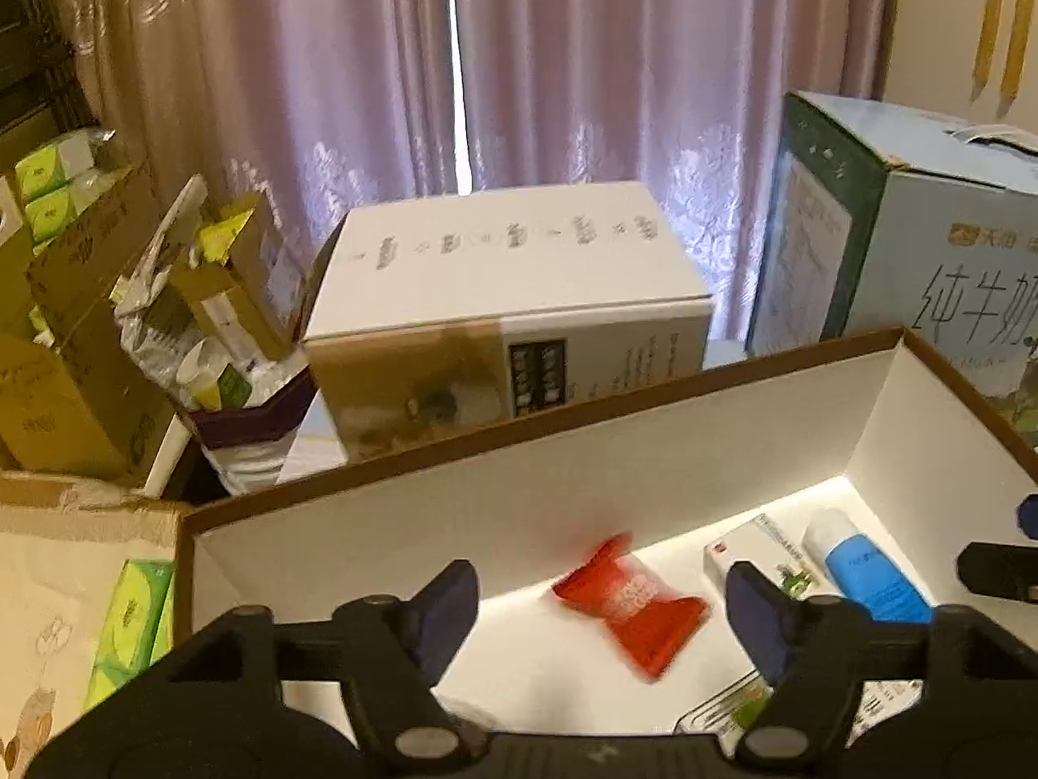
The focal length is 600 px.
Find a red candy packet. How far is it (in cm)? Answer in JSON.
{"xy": [652, 621], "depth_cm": 27.0}
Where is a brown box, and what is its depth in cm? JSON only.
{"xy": [91, 433], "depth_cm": 64.2}
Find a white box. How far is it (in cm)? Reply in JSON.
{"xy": [456, 314], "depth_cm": 24.6}
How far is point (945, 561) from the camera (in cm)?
28.6
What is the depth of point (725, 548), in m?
0.291
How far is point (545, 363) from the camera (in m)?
0.264
